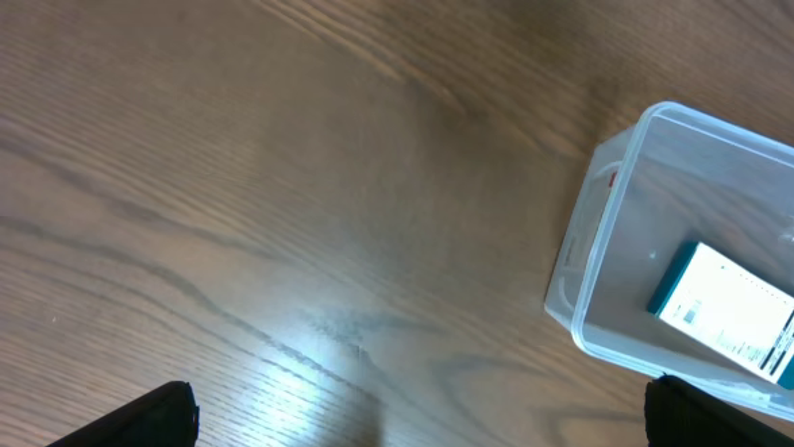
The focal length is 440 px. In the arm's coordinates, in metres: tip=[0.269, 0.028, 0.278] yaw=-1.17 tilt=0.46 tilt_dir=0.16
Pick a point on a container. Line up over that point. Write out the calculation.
Container: pixel (692, 180)
Where the gripper would land: (394, 281)
Gap right in the image ≈ 0.275 m
Gap up in the image ≈ 0.093 m
Image right, in the arm's axes = (cos(yaw), sin(yaw)) = (cos(-1.17), sin(-1.17)) = (0.390, -0.921)
Image up, in the arm's axes = (-sin(yaw), cos(yaw)) = (0.921, 0.390)
Move = gap right × image right + gap up × image up = 0.275 × (0.390, -0.921) + 0.093 × (0.921, 0.390) = (0.193, -0.217) m
New position = tip + move = (0.269, 0.028) + (0.193, -0.217) = (0.462, -0.189) m
Distance to move = √(0.193² + (-0.217)²) = 0.290 m
Lined up before moving (within 0.02 m)? 0.290 ≥ 0.02, so no
